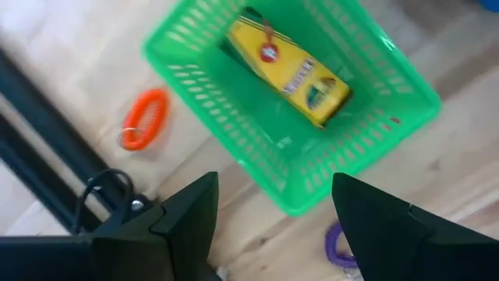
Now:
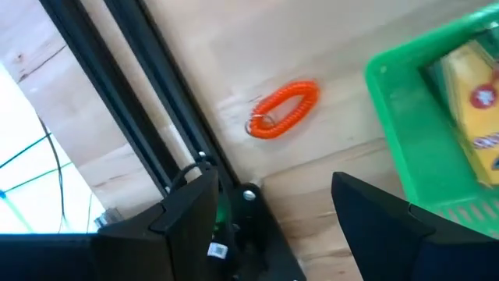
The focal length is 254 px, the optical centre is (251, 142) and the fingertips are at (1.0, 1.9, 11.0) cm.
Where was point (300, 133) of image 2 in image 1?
[169, 136]
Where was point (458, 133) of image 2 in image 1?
[272, 88]
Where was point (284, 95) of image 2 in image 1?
[143, 104]
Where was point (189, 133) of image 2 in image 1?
[78, 167]
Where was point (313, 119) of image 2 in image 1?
[173, 121]
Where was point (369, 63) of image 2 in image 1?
[145, 44]
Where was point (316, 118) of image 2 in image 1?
[175, 119]
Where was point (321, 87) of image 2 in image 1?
[168, 91]
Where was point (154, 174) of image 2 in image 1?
[59, 215]
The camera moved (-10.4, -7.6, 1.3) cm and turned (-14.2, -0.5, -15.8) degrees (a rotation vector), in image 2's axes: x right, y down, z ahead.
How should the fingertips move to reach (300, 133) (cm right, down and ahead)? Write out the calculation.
Match in image 1: (169, 136)
Lens distortion: small
Without the rotation = (169, 136) rotated by (14.2, 0.5, 15.8) degrees = (181, 49)
Shift in x = 181 - 300 = -119 px
Pixels from centre = 181 - 251 = -70 px
Depth = (focal length × move right - pixels from centre × move ahead) / shift = (254 × (-10.4) - (-70) × 1.3) / (-119) = (-2641.6 - (-91)) / (-119) = -2550.6 / (-119) = 21.4 cm
Right of the camera = (x - centre x) × depth / focal length = (300 - 251) × 21.4 / 254 = 4.1 cm
Down from the camera = (y - centre y) × depth / focal length = (133 - 142) × 21.4 / 254 = -0.8 cm
Offset = (right, down, depth) - fingertips = (4.1, -0.8, 21.4) - (1.0, 1.9, 11.0) = (3.1, -2.7, 10.4) cm
Between the fingers? no
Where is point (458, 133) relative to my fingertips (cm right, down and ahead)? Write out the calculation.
Match in image 1: (272, 88)
Lens distortion: small
Without the rotation = (272, 88) rotated by (14.2, 0.5, 15.8) degrees = (300, 27)
Shift in x = 300 - 458 = -158 px
Pixels from centre = 300 - 251 = 49 px
Depth = (focal length × move right - pixels from centre × move ahead) / shift = (254 × (-10.4) - 49 × 1.3) / (-158) = (-2641.6 - 63.7) / (-158) = -2705.3 / (-158) = 17.1 cm
Right of the camera ≈ 14.2 cm
Down from the camera ≈ -0.7 cm
Offset = (right, down, depth) - fingertips = (14.2, -0.7, 17.1) - (1.0, 1.9, 11.0) = (13.2, -2.6, 6.1) cm
Between the fingers? no
